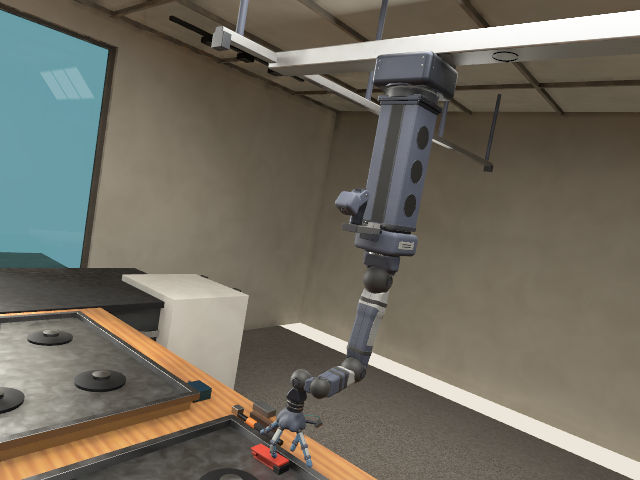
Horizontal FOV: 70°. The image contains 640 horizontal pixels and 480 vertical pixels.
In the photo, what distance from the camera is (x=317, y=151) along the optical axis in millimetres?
6556

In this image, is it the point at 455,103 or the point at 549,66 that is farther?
the point at 455,103

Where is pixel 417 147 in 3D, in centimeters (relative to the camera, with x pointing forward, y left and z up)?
(157.7, -33.7, 32.0)

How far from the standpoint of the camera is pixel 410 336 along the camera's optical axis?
227.25 inches

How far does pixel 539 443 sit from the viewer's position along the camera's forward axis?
4.247 meters

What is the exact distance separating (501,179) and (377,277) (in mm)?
4049

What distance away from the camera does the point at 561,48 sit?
1298mm

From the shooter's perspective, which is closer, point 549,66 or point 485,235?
point 549,66

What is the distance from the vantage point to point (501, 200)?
5.132 m

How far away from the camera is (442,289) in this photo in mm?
5529

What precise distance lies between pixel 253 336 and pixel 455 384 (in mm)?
2558

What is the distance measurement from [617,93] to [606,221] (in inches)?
48.46

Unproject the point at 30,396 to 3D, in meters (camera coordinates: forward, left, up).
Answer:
(1.715, 1.089, -0.588)

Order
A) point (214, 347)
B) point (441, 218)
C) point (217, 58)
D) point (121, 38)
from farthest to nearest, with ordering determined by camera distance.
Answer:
point (441, 218) → point (217, 58) → point (121, 38) → point (214, 347)

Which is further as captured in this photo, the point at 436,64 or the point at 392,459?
the point at 392,459

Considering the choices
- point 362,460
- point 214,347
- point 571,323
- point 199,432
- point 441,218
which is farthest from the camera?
point 441,218

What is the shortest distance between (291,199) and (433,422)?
11.125 feet

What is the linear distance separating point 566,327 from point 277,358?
310.6 centimetres

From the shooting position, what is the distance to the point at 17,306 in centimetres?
282.7

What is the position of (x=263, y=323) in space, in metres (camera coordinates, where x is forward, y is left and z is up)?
(6.367, 0.789, -1.165)

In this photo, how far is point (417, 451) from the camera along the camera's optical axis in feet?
12.176

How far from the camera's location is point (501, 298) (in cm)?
508.0

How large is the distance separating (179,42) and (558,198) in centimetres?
421.1
